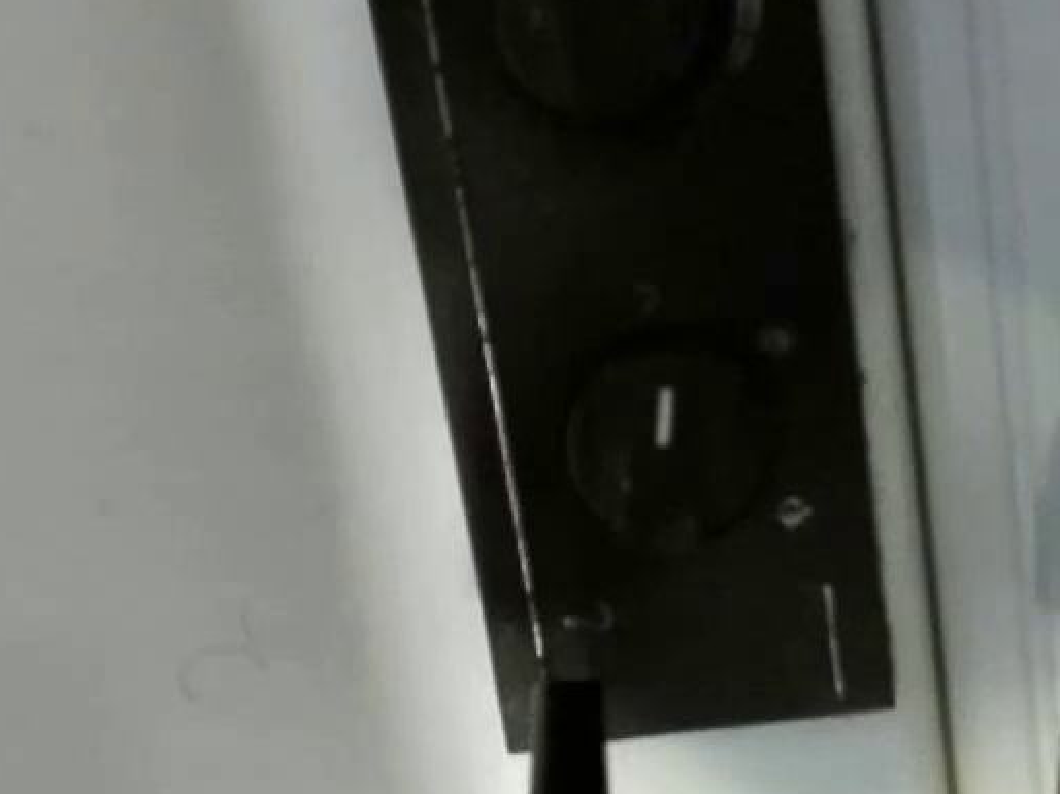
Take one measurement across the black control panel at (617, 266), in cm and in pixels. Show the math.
Real size ≈ 4.9 cm
Edge pixels: (425, 287), (843, 242)
Apparent size = √((843 − 425)² + (287 − 242)²) = 420 px
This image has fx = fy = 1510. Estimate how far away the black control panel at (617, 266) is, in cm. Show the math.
Depth = focal length × real size ÷ apparent size = 1510 × 4.9 ÷ 420 = 17.6 cm
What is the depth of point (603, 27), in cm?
16.6
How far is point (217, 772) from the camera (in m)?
0.168
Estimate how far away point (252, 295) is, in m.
0.171
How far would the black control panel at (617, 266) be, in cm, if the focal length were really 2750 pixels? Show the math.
Depth = focal length × real size ÷ apparent size = 2750 × 4.9 ÷ 420 = 32.1 cm
